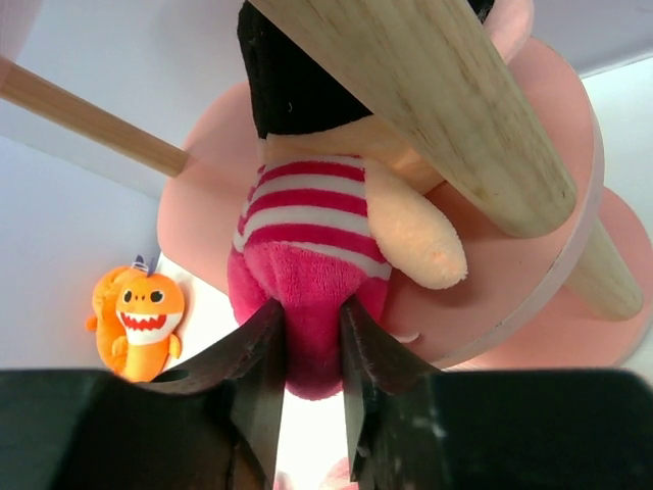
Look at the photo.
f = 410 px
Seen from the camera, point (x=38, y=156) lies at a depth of 75.6 centimeters.
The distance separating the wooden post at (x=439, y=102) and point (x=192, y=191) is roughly 32.0 centimeters.
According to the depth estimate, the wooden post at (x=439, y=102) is 8.6 centimeters from the camera.
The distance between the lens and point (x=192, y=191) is 36.9 centimeters.
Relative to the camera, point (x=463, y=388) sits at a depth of 3.3 centimeters.
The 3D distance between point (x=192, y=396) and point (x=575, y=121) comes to 15.6 centimeters.
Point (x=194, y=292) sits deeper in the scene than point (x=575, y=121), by 56.3 centimeters.
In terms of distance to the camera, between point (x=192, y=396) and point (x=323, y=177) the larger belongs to point (x=323, y=177).
